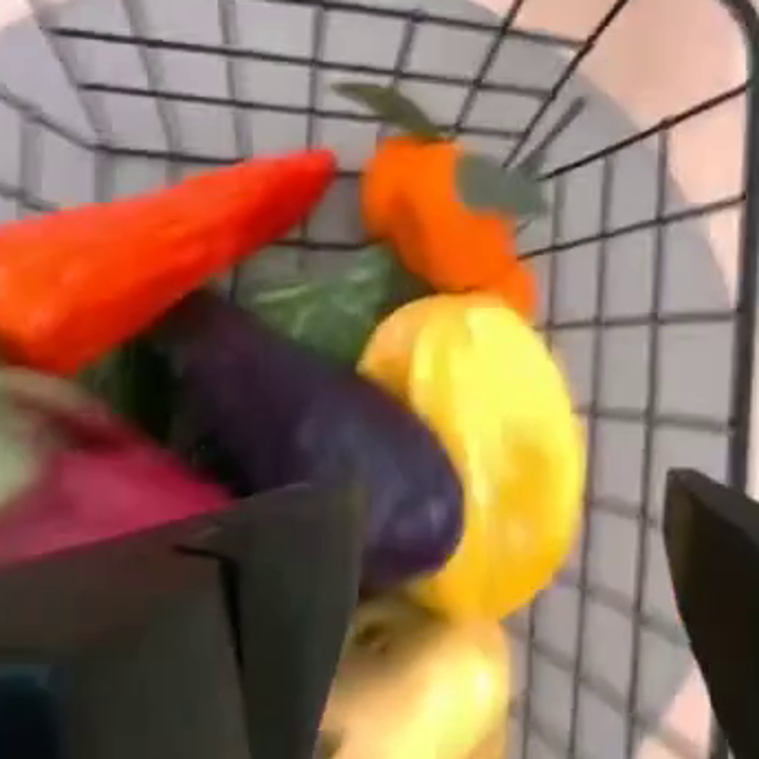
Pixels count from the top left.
If x increases rightward in the image, is the image x of the purple eggplant seen at (300, 421) minus the image x of the orange carrot seen at (133, 254) positive or negative?
Answer:
positive
Suppose I rotate this shot 90° clockwise to make it portrait. Will the purple eggplant seen at (300, 421) sit higher or lower in the frame than the orange carrot seen at (133, 254)?
Answer:
lower
Counting pixel rows from the top of the image, which of the purple eggplant seen at (300, 421) or the orange carrot seen at (133, 254) has the lower row index?
Answer:
the orange carrot
